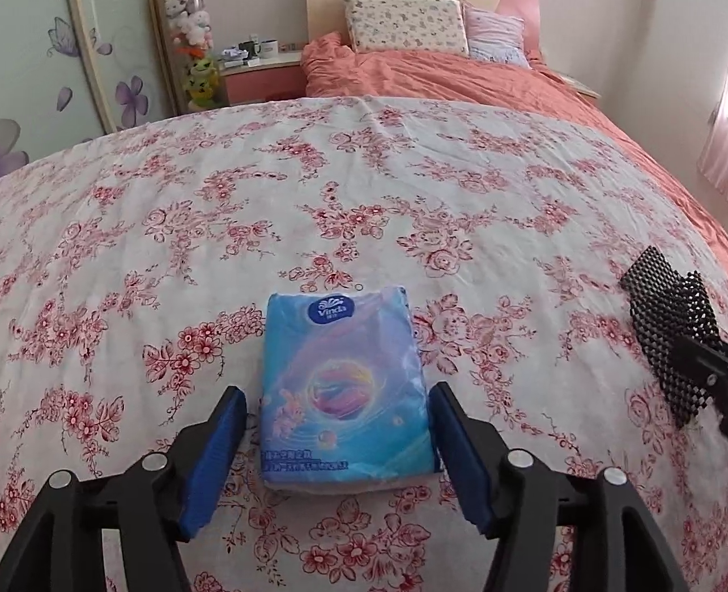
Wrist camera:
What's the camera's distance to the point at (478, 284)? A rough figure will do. Estimated at 0.16 meters.
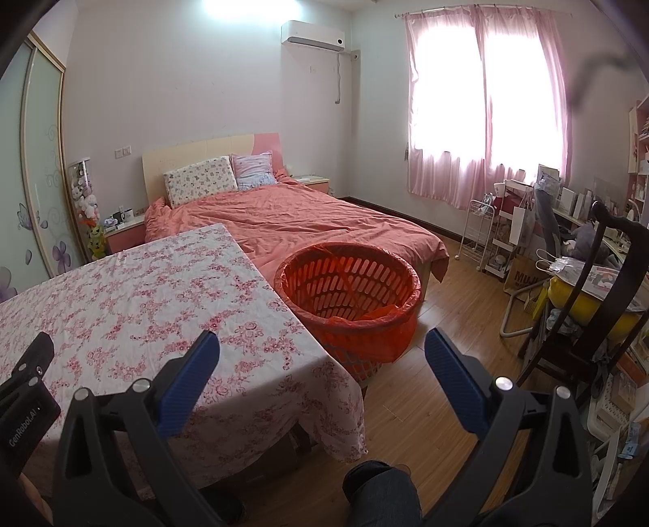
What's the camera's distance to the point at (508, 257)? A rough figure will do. Estimated at 1.69 meters.
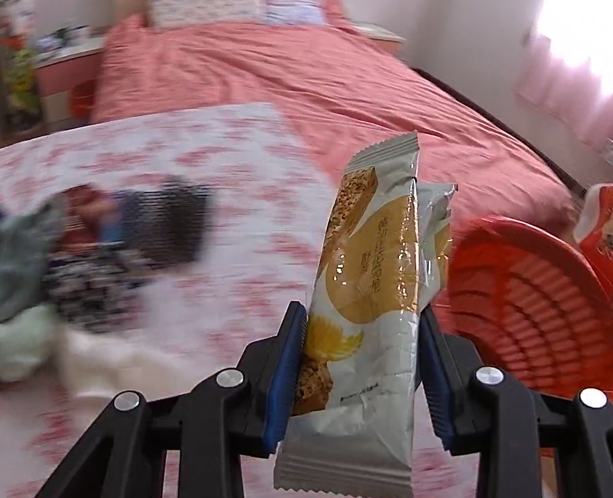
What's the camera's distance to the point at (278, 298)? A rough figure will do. Estimated at 0.26 meters.
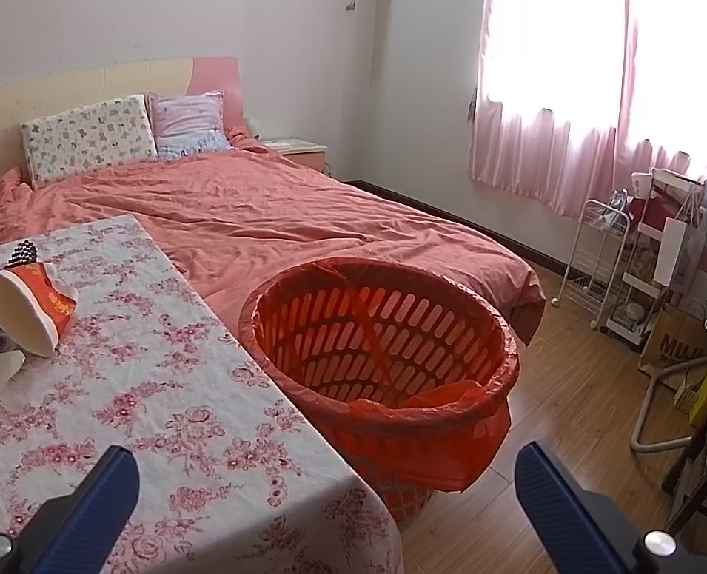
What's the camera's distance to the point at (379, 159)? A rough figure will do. Estimated at 3.35 meters.
